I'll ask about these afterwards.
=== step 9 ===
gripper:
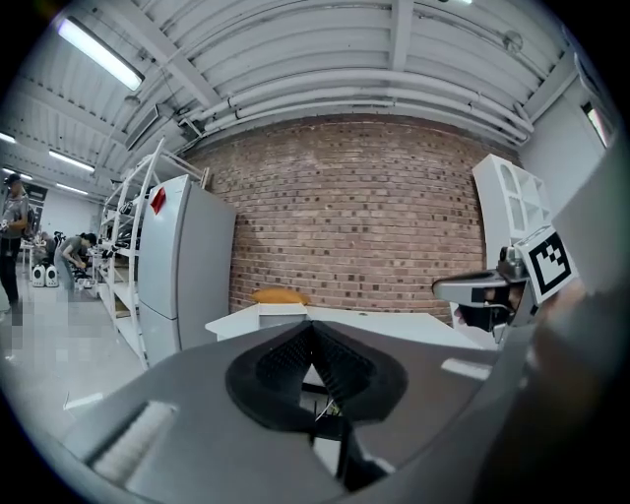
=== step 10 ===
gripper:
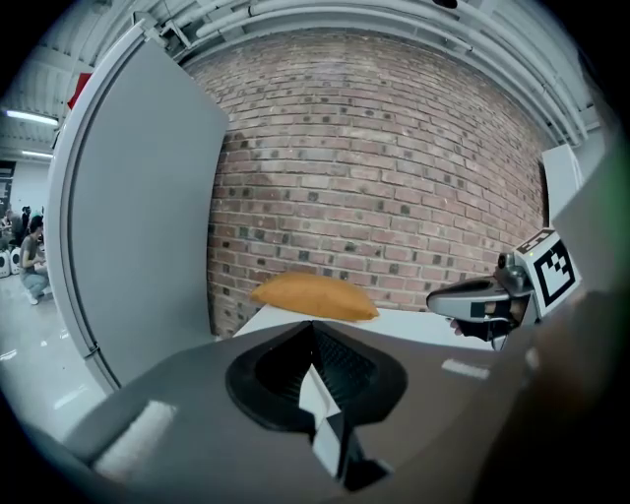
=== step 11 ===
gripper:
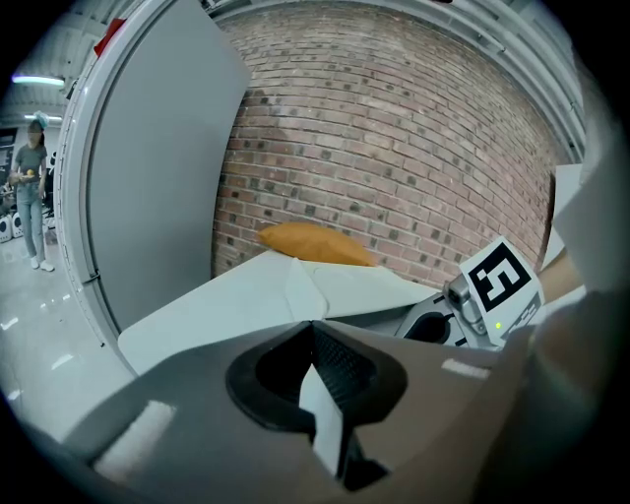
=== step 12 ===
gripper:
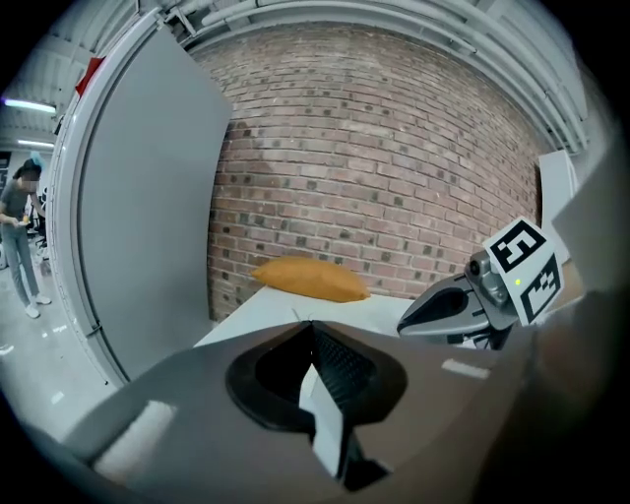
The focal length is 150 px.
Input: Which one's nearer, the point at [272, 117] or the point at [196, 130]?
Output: The point at [196, 130]
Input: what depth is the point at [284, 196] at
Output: 600 millimetres
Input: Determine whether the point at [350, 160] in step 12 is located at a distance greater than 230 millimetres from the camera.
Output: Yes
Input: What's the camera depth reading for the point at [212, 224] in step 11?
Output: 612 millimetres
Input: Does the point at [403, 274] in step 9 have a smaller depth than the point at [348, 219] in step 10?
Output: No
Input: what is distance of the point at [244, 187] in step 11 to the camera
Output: 622 millimetres
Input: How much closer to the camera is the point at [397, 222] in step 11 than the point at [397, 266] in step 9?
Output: 428 millimetres
